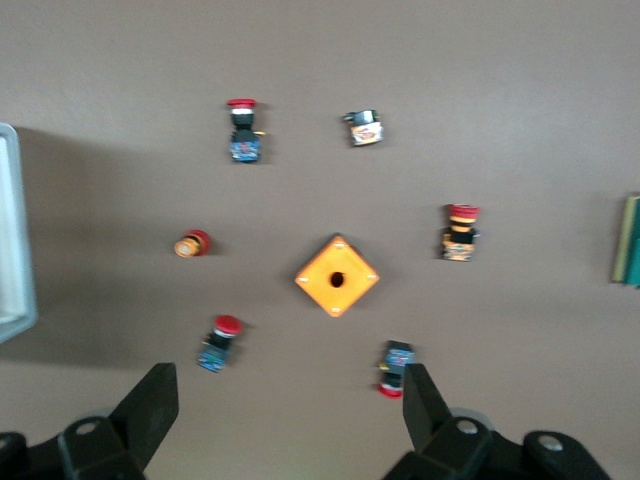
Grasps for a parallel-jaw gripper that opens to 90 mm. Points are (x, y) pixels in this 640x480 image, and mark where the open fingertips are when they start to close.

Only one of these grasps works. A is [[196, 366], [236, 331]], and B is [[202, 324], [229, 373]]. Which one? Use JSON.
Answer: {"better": "B", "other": "finger_hits_object"}

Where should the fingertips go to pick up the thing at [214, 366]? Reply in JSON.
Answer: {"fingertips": [[202, 332], [238, 348]]}

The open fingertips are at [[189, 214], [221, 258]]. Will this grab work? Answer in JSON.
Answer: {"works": false, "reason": "slips"}

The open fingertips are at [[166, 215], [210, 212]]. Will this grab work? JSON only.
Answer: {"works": false, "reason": "misses"}

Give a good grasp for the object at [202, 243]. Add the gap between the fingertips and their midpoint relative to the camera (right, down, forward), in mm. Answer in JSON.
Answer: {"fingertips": [[183, 228], [204, 259]], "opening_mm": 52, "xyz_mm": [-178, -1, 536]}

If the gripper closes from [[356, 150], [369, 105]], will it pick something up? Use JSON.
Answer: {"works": true}

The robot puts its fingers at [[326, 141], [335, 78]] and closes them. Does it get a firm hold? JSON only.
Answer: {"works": false, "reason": "misses"}

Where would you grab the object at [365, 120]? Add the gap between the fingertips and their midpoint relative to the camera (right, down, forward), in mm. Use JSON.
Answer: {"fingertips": [[343, 107], [382, 147]], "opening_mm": 73, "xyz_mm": [53, -154, 510]}

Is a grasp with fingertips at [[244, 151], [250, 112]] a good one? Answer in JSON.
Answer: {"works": false, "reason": "too_narrow"}

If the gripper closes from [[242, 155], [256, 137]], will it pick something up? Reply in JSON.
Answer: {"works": false, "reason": "too_narrow"}

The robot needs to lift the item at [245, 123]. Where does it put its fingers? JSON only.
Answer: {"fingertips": [[228, 132], [266, 130]]}

